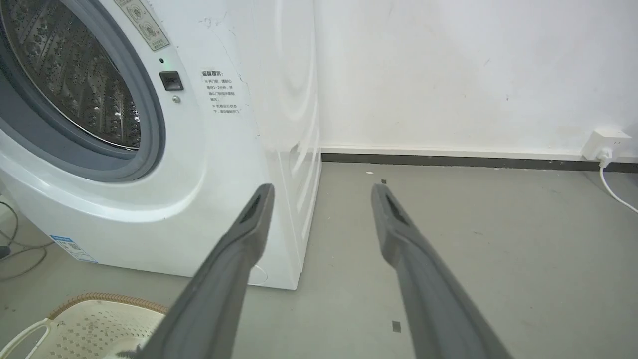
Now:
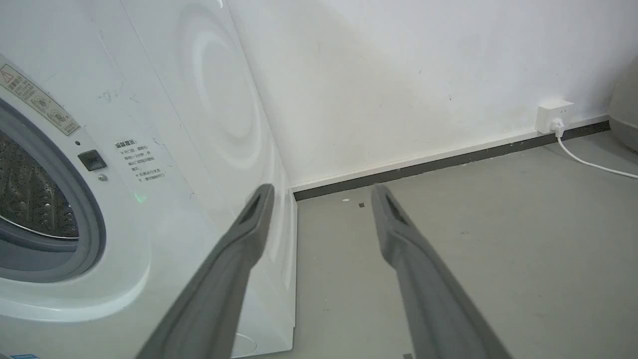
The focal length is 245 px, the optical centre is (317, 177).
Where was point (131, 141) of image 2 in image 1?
[218, 73]
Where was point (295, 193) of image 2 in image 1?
[323, 154]
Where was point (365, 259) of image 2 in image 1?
[376, 232]
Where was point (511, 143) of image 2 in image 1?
[551, 160]
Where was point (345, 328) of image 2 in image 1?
[345, 286]
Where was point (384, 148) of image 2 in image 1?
[423, 132]
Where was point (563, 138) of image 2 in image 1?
[605, 170]
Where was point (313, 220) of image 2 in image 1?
[334, 184]
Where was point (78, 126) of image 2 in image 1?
[166, 44]
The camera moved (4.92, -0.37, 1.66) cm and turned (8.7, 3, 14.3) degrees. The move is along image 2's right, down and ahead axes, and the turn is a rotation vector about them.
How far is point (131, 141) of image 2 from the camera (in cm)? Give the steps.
In image 1: (218, 73)
Lens distortion: small
Without the rotation = (218, 73) rotated by (-8.7, -3, -14.3) degrees = (190, 140)
Parallax in x = 190 - 131 = 59 px
Pixels from centre = 190 - 317 = -127 px
Depth = (focal length * move right - pixels from centre * move ahead) / parallax = (245 * 4.92 - (-127) * 1.66) / 59 = (1205.4 - (-210.82)) / 59 = 1416.22 / 59 = 24.0 cm
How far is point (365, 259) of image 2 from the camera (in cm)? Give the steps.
In image 1: (376, 232)
Lens distortion: small
Without the rotation = (376, 232) rotated by (-8.7, -3, -14.3) degrees = (382, 256)
Parallax in x = 382 - 365 = 17 px
Pixels from centre = 382 - 317 = 65 px
Depth = (focal length * move right - pixels from centre * move ahead) / parallax = (245 * 4.92 - 65 * 1.66) / 17 = (1205.4 - 107.9) / 17 = 1097.5 / 17 = 64.6 cm
